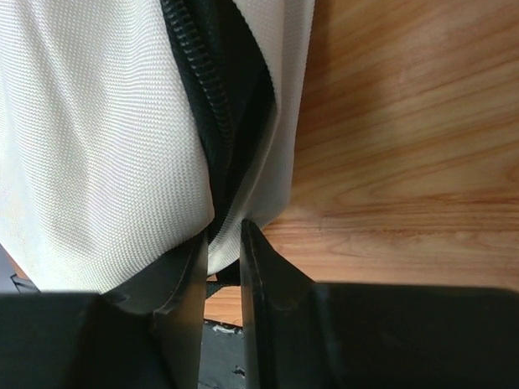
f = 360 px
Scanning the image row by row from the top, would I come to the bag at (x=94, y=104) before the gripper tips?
yes

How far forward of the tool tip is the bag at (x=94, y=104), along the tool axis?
13mm

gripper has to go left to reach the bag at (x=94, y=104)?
yes

